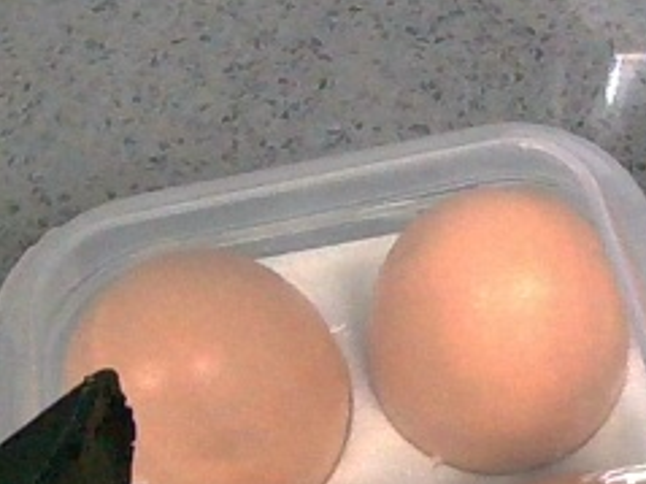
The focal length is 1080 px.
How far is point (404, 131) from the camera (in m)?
0.240
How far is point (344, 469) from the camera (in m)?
0.164
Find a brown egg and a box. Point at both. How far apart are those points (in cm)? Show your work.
Brown egg: at (498, 325), depth ≈ 15.0 cm
Box: at (312, 177), depth ≈ 15.4 cm
Offset in the image plane ≈ 3.4 cm
Depth offset = 15.4 − 15.0 = 0.4 cm
Total distance = √(offset in the image plane² + depth offset²) = √(3.4² + 0.4²) = 3.4 cm
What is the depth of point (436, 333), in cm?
15.4
